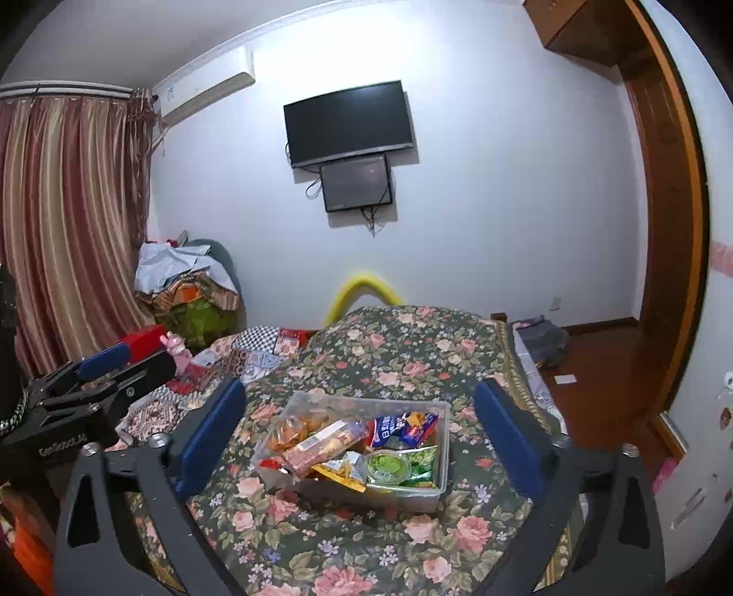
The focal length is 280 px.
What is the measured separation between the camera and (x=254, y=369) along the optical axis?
1.131 metres

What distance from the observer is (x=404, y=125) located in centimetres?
132.0

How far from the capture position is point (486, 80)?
1156mm

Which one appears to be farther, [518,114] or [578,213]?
[578,213]

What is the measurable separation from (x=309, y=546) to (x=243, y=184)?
192.1cm

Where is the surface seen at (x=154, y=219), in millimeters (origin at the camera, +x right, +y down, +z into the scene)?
(-1726, -718, 1862)

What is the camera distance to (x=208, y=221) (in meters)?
1.792

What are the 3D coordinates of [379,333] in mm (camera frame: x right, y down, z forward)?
(61, 84, 834)

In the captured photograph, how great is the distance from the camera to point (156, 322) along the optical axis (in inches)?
61.74

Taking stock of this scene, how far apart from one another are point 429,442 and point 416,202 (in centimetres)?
141.5

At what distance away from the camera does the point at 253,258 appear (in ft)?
5.973

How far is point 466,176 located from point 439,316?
99.5 centimetres

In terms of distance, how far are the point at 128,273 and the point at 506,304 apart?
2.524 metres

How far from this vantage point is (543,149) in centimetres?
124.0

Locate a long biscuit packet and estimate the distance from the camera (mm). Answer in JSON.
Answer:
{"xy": [321, 447], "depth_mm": 316}

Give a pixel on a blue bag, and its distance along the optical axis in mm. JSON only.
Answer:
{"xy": [396, 429], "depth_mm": 350}

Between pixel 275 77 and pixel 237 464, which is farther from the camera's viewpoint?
pixel 275 77

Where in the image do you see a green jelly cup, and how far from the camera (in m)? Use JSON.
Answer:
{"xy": [387, 466], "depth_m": 0.300}

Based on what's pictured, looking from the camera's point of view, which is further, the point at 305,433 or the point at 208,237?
the point at 208,237

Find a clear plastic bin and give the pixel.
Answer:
(426,500)

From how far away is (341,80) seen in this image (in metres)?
1.321
